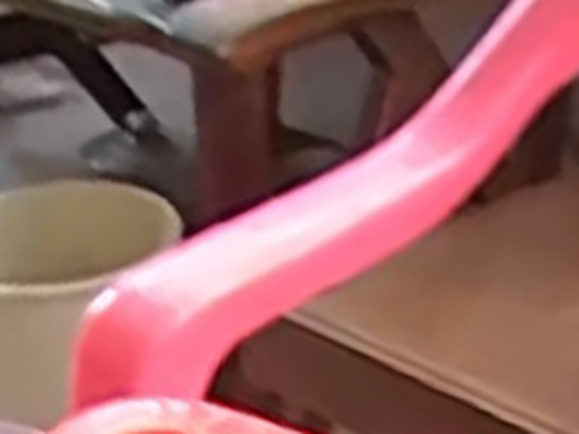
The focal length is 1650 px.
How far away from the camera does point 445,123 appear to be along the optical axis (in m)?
0.85

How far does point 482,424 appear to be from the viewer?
1.12 m

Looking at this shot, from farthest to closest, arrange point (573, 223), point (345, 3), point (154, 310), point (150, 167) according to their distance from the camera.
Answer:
point (150, 167) → point (573, 223) → point (345, 3) → point (154, 310)

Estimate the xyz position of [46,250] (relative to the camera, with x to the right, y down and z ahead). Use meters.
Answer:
(-0.205, 0.028, 1.389)

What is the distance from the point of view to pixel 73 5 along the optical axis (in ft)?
4.86

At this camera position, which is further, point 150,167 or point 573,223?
point 150,167

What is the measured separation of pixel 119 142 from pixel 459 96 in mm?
938

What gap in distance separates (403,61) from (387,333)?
0.727 ft

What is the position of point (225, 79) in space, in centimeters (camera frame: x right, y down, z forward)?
(-5.4, -11.5, 138.2)

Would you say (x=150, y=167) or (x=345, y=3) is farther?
(x=150, y=167)

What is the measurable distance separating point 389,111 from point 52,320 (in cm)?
32.6

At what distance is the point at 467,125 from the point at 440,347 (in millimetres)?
348

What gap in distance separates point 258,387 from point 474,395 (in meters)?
0.17

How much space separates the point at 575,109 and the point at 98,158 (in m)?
0.61

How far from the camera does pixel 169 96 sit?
1904mm

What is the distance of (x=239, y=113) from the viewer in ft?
4.57

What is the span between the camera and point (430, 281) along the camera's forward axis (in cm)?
121.8

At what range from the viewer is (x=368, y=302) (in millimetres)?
1200

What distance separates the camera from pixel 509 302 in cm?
122.3

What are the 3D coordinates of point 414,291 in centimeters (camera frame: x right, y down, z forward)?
(9.0, 5.4, 120.8)

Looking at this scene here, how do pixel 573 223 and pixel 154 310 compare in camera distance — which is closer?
pixel 154 310

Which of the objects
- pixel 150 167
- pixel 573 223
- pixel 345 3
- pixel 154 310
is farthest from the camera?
pixel 150 167

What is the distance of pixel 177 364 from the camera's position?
2.605 ft
